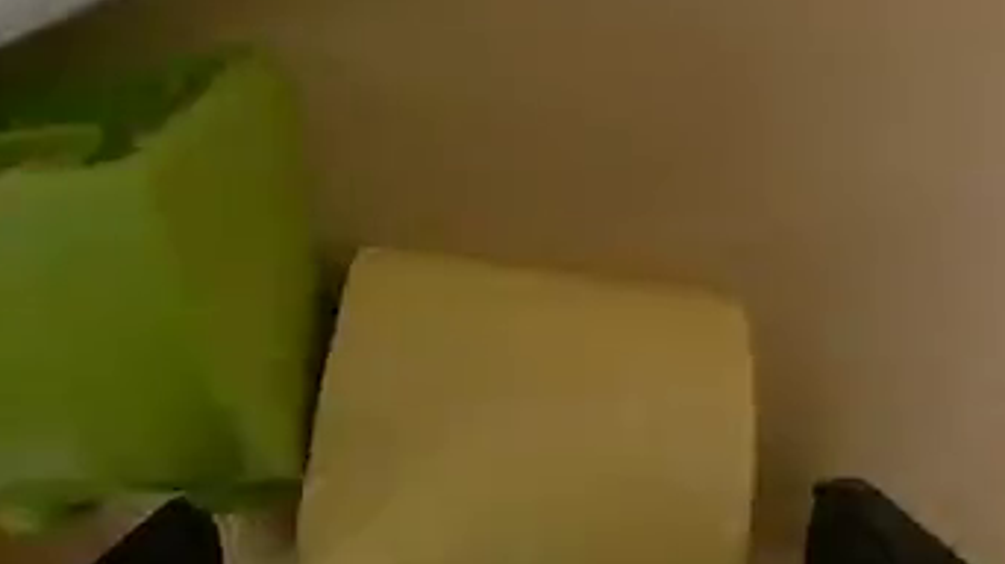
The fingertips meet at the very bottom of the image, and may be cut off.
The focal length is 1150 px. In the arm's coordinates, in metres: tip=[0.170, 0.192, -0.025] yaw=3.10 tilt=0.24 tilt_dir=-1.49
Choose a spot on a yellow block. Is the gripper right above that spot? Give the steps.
Yellow block: at (536, 403)
Where the gripper would land: (521, 550)
Offset right in the image ≈ 0.001 m
Offset up in the image ≈ 0.019 m
Image right, in the arm's axes = (cos(yaw), sin(yaw)) = (cos(3.10), sin(3.10)) = (-0.999, 0.042)
Image up, in the arm's axes = (-sin(yaw), cos(yaw)) = (-0.042, -0.999)
Move = offset right * image right + offset up * image up = 0.001 * (-0.999, 0.042) + 0.019 * (-0.042, -0.999) = (-0.002, -0.019) m
New position = tip + move = (0.170, 0.192) + (-0.002, -0.019) = (0.168, 0.173) m
Length of the move = sqrt((-0.002)^2 + (-0.019)^2) = 0.019 m
Lined up (within 0.02 m)? 0.019 < 0.02, so yes
